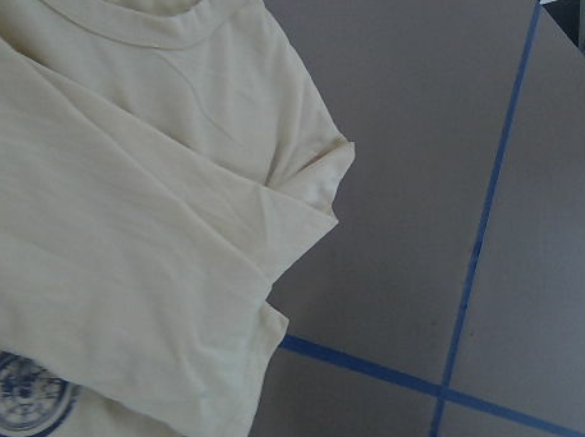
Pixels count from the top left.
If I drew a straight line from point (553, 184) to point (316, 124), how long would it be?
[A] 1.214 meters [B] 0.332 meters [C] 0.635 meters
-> B
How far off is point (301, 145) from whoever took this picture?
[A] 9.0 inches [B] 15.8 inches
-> B
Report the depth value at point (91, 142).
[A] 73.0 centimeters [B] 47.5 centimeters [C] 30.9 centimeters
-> C
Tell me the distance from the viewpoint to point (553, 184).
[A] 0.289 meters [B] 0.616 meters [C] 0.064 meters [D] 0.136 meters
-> B
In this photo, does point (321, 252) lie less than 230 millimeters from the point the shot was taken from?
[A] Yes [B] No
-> B
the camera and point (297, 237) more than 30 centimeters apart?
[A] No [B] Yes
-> B
